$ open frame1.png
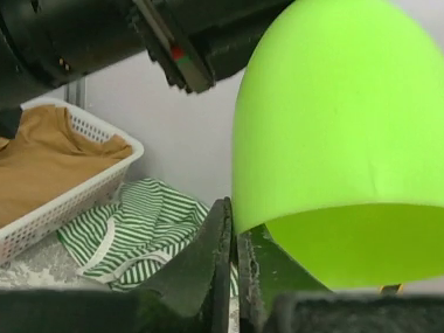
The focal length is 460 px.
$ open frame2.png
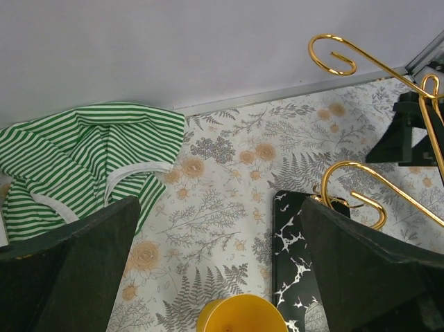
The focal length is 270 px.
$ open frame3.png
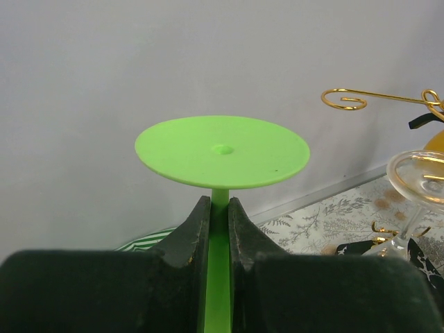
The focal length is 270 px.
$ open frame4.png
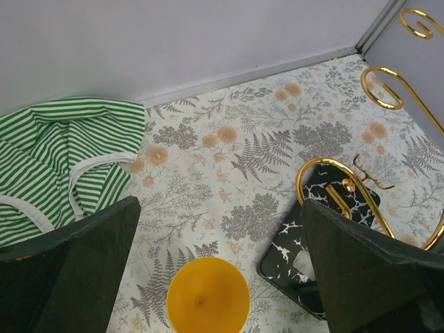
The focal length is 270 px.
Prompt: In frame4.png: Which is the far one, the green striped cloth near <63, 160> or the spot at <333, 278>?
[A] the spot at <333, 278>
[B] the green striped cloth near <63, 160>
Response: [B]

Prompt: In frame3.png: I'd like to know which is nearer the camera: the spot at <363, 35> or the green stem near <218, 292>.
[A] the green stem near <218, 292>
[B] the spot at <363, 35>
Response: [A]

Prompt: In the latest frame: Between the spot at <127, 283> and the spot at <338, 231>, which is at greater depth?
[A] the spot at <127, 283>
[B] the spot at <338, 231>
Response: [A]

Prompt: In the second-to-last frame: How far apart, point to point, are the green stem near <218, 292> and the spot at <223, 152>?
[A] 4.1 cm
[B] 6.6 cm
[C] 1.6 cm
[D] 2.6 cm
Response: [B]

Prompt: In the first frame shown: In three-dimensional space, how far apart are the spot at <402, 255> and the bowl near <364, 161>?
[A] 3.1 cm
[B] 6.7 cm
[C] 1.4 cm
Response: [B]

